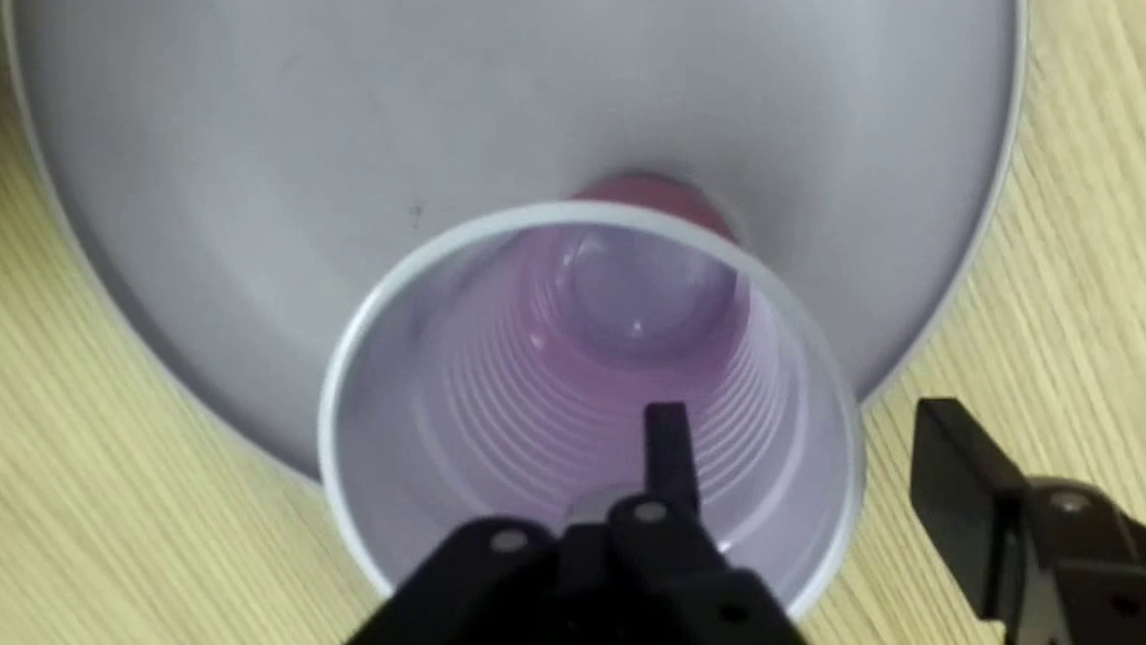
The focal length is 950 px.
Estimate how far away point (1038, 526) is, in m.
0.122
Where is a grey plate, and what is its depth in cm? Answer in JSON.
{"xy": [328, 76], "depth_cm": 26.1}
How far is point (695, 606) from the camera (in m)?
0.098
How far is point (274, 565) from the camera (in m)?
0.320
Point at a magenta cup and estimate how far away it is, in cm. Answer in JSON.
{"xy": [580, 309], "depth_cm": 25.1}
